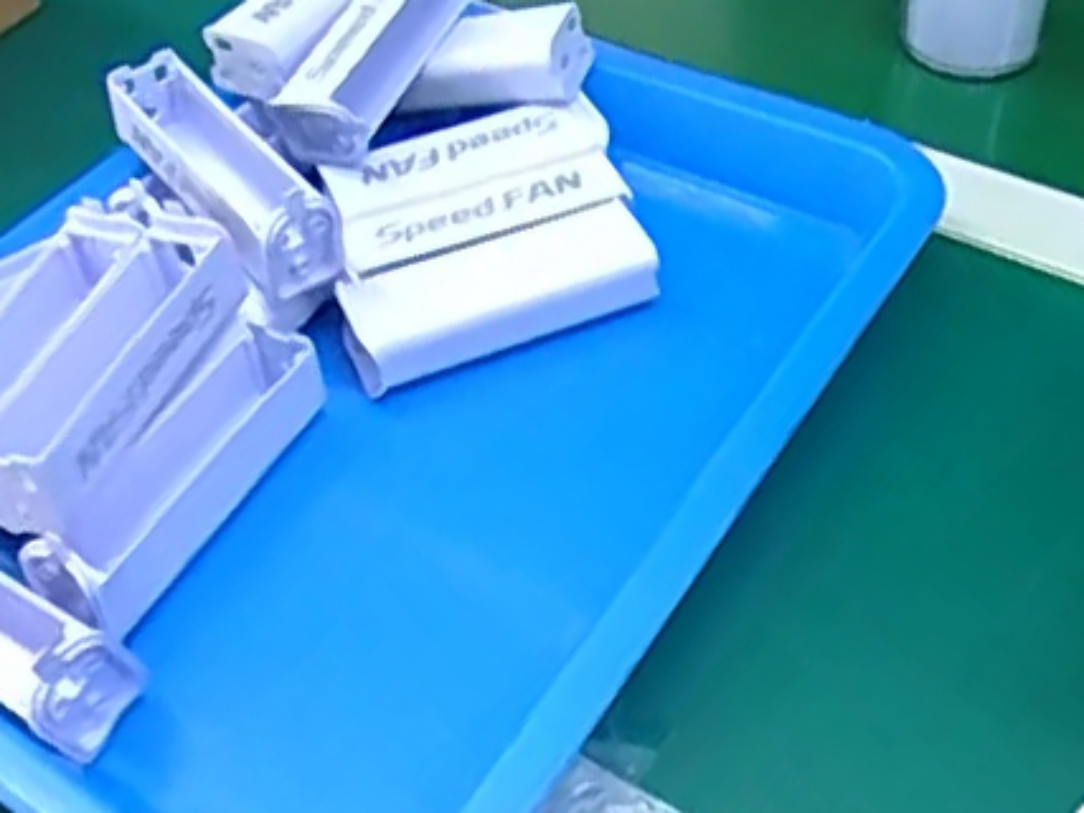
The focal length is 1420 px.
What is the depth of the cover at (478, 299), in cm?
45.8
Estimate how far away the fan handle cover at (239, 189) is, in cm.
46.4
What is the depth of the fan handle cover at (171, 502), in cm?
40.3
